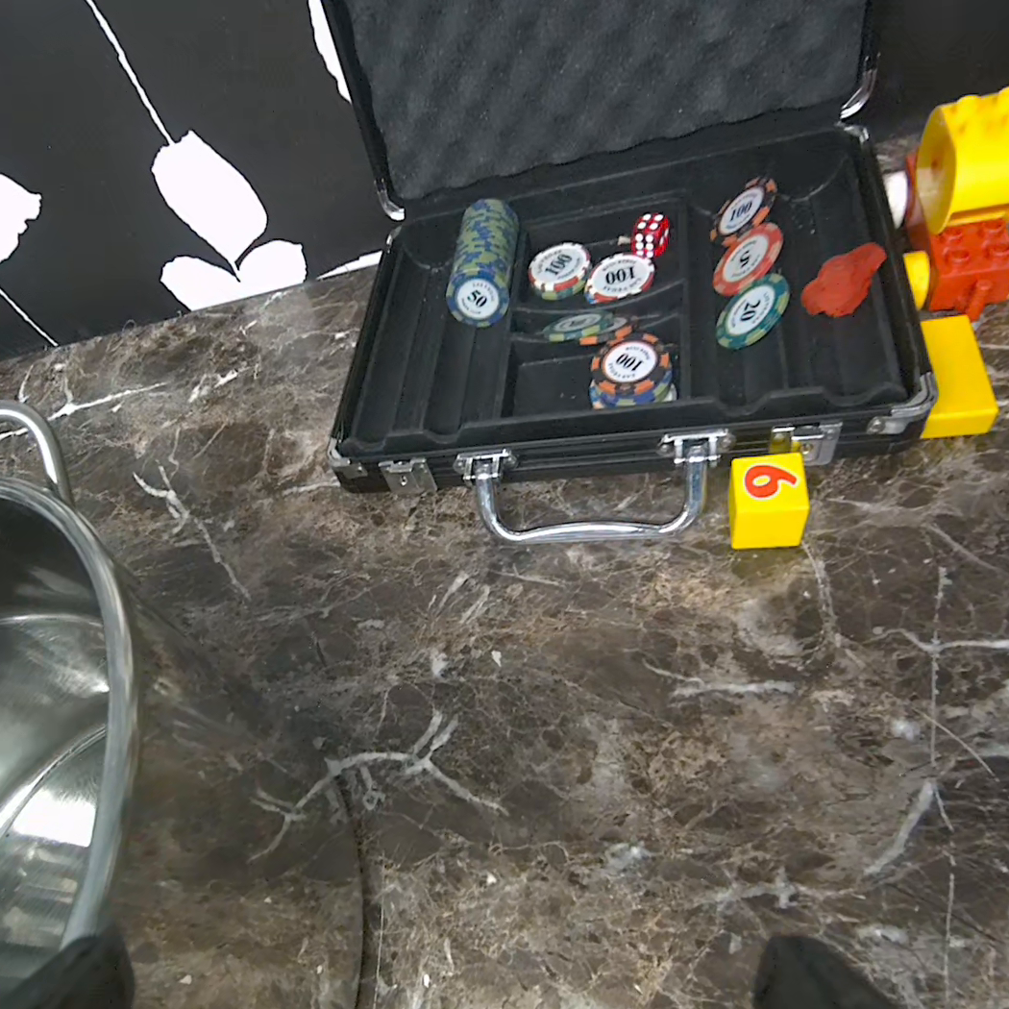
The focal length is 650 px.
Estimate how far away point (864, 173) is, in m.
0.332
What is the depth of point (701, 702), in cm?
27.4
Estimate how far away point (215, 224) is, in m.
0.519
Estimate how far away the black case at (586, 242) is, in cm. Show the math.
Actual size ≈ 29.2 cm
Opposite edges: (386, 245), (897, 238)
Apparent size = √((897 - 386)² + (245 - 238)²) = 511 px
Distance from the camera = focal length · actual size / apparent size = 650 · 29.2 / 511 = 37.1 cm
